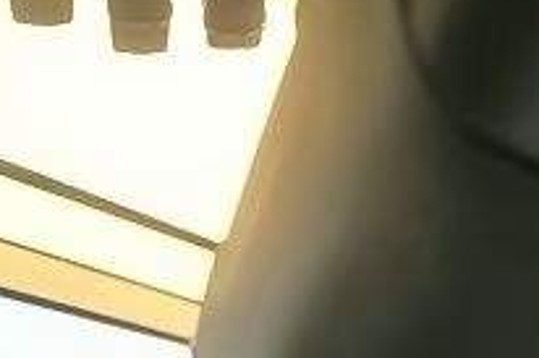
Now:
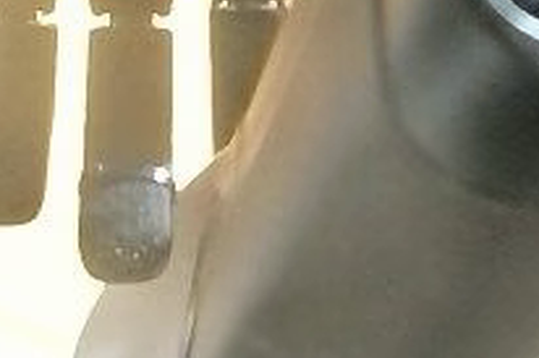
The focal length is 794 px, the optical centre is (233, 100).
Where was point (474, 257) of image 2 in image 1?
on the gripper
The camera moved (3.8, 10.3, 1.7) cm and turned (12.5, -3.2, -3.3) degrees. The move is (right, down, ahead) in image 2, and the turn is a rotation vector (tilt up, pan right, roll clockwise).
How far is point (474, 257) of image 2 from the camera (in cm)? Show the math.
Same point in image 1: it moves with the camera, so can't triangulate
Depth ≈ 7.0 cm
